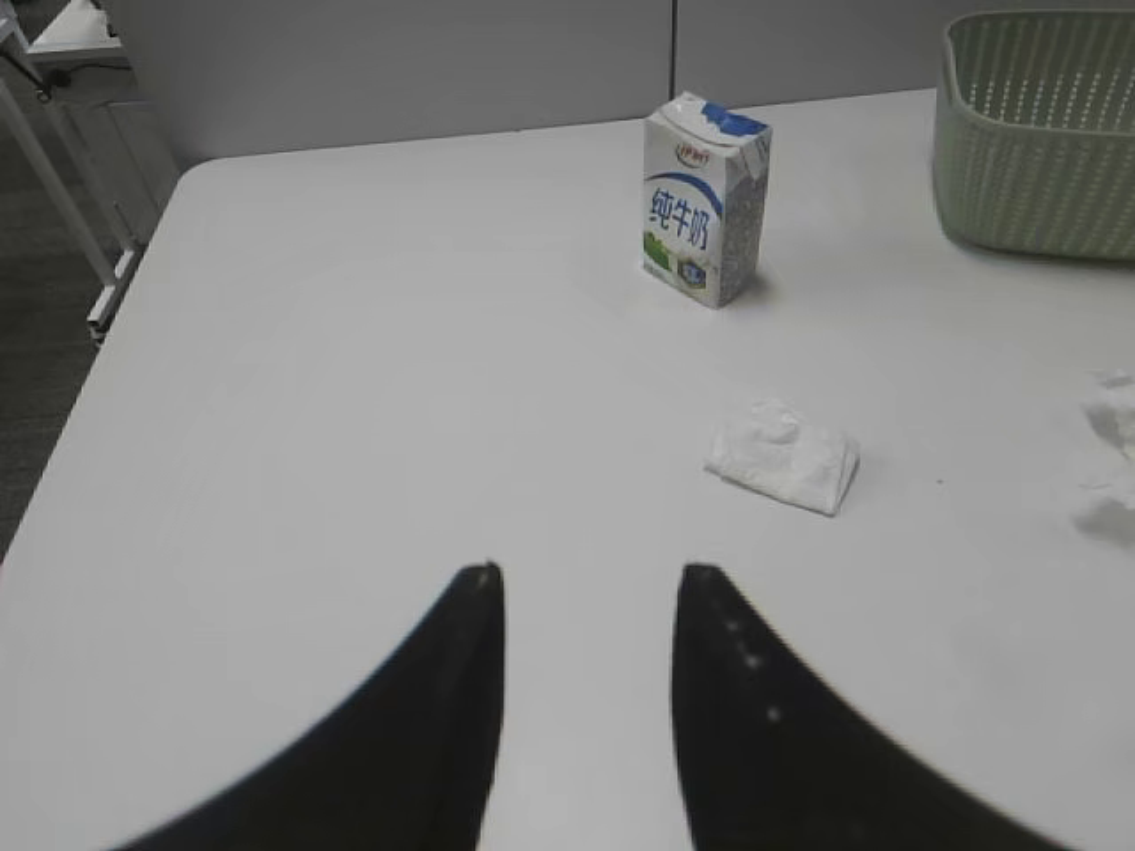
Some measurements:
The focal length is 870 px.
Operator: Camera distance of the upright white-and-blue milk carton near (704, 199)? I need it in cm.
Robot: 46.3 cm.
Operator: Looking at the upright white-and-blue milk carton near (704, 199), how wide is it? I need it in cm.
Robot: 6.8 cm.
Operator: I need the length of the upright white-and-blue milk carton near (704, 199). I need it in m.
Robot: 0.109 m.
